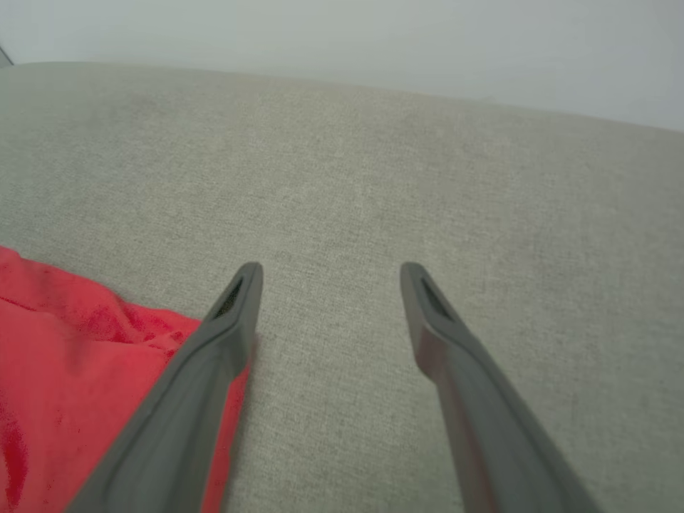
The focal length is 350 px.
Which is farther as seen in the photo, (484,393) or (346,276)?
(346,276)

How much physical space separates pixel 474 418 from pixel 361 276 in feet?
0.561

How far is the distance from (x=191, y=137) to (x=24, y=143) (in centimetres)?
18.9

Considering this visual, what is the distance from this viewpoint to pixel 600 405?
0.633ft

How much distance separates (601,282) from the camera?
0.772ft

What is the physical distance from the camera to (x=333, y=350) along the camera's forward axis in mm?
210

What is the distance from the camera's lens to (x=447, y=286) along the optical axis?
232 millimetres

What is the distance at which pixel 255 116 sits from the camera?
0.358 meters

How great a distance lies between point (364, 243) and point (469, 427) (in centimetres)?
19.1

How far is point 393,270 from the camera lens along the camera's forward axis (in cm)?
24.0

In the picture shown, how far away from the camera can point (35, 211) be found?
0.283 m

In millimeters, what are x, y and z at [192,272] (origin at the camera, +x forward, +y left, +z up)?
(243, 106, -11)

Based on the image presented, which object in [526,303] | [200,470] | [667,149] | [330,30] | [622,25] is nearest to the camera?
[200,470]

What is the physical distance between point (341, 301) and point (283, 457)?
0.094 m

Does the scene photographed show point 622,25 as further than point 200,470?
Yes

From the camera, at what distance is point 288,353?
0.210 meters

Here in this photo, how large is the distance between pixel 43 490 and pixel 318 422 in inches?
5.16

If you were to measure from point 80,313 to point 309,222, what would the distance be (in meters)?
0.163

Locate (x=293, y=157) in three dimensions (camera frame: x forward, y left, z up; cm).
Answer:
(31.2, 4.4, 8.9)

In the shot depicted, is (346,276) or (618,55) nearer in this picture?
(346,276)

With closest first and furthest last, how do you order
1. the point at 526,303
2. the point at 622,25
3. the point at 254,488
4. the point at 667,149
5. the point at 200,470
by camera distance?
the point at 200,470 < the point at 254,488 < the point at 526,303 < the point at 667,149 < the point at 622,25

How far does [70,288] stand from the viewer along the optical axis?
221 mm

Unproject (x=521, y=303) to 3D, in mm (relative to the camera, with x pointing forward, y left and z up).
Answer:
(226, -114, -30)
